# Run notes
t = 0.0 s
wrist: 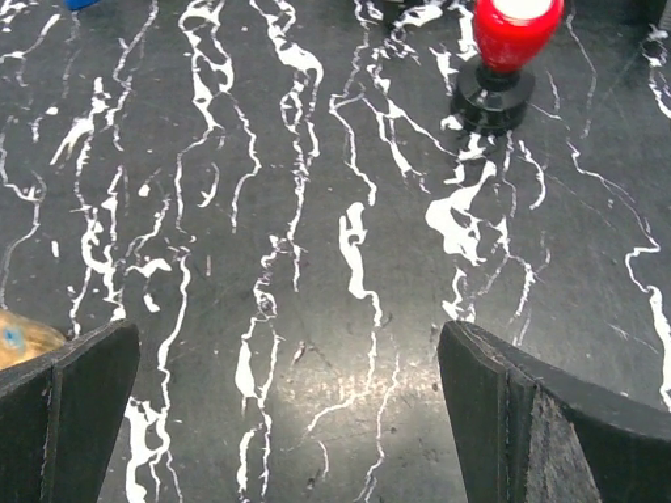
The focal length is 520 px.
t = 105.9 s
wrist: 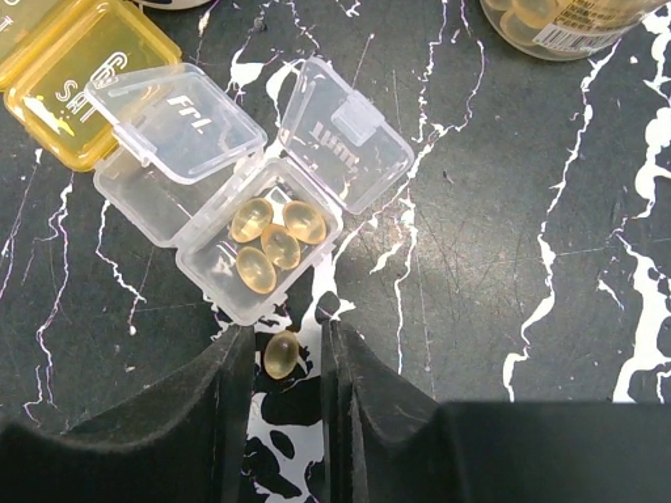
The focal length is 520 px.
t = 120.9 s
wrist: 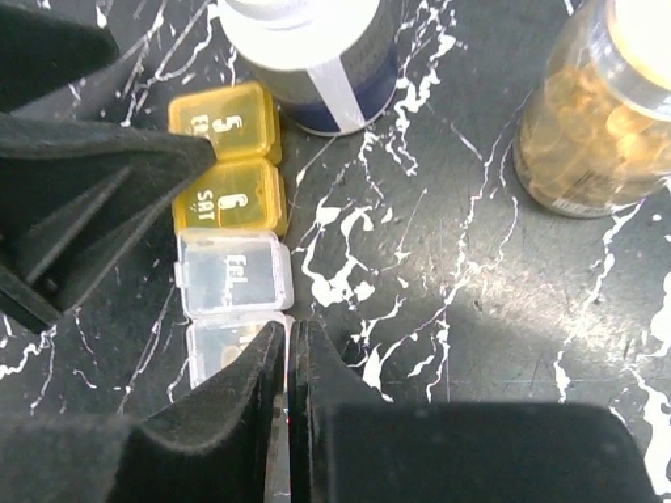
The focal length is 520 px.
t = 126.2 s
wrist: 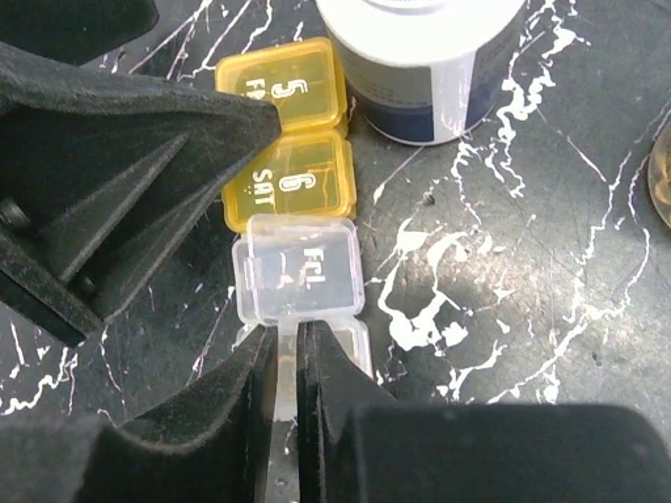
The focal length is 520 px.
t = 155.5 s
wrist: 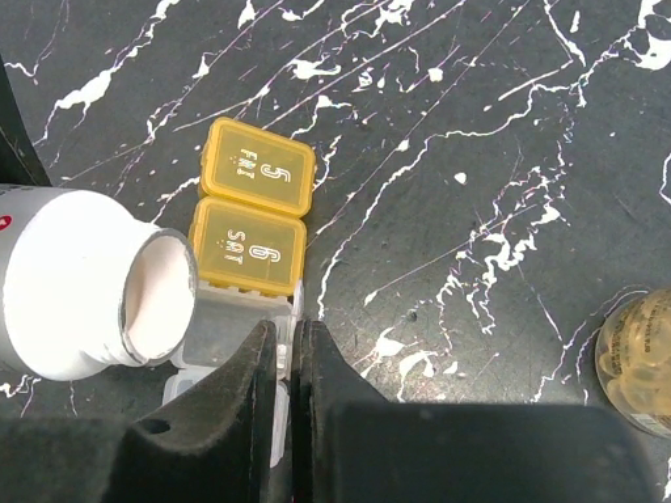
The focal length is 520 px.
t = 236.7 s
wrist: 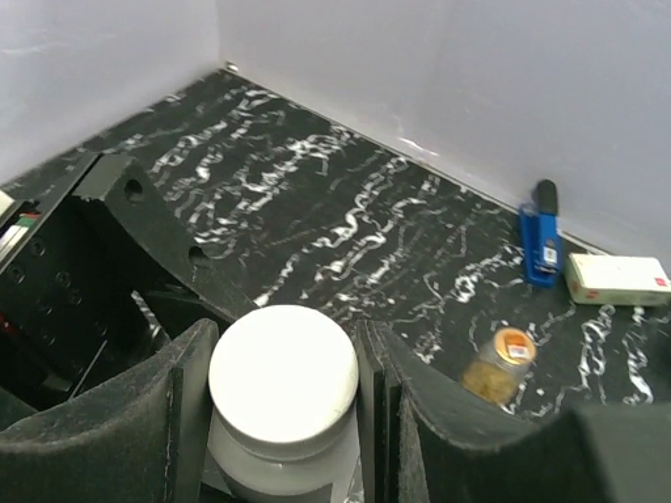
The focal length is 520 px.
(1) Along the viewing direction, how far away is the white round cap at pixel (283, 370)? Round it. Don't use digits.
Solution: thirteen centimetres
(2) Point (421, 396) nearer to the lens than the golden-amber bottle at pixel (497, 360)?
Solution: yes
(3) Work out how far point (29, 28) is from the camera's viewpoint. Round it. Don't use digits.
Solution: sixty-three centimetres
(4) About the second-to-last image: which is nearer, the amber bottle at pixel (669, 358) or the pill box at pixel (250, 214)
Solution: the amber bottle
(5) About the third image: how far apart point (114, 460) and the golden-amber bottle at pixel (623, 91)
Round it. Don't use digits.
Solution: twelve centimetres
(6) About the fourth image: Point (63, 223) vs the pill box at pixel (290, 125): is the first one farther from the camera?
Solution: no
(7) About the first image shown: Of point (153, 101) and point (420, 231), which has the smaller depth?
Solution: point (420, 231)
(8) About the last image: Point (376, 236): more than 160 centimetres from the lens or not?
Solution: no
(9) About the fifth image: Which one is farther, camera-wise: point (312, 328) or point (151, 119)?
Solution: point (151, 119)
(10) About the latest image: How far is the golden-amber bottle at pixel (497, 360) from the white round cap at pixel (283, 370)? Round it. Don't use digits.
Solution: thirty-eight centimetres
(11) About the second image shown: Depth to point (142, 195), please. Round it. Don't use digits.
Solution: thirteen centimetres
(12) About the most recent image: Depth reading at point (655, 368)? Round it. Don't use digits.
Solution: fifty-nine centimetres
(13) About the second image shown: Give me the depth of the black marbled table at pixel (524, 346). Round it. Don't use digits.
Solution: sixteen centimetres
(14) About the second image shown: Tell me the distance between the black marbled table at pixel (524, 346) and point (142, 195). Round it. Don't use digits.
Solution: twelve centimetres
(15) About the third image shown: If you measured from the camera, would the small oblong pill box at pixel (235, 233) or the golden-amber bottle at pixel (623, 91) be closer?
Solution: the golden-amber bottle
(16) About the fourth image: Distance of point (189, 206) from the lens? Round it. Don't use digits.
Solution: fourteen centimetres
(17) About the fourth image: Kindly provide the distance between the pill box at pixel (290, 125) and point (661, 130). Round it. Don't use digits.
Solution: eleven centimetres
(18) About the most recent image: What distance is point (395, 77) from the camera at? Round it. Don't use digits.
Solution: seventy-eight centimetres
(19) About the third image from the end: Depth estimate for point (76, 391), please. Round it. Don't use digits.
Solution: nineteen centimetres
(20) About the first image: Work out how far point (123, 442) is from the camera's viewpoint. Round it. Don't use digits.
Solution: twenty-four centimetres
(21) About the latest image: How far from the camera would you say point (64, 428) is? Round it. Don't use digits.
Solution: seven centimetres
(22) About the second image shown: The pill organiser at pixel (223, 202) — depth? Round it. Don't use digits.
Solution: thirteen centimetres
